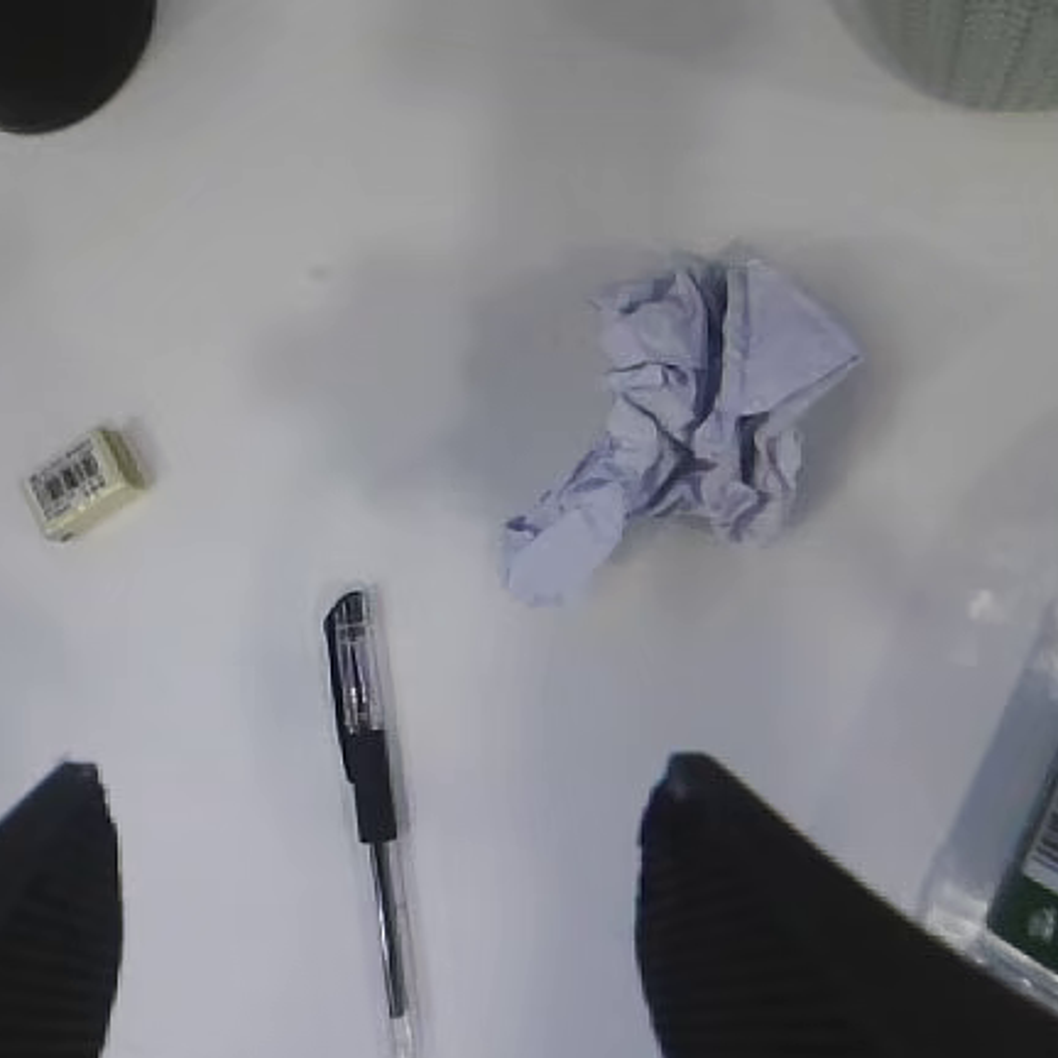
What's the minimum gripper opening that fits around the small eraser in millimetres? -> Best guess: 24 mm.
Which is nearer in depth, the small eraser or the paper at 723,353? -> The paper, by the look of it.
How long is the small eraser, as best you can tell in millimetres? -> It's about 34 mm long.
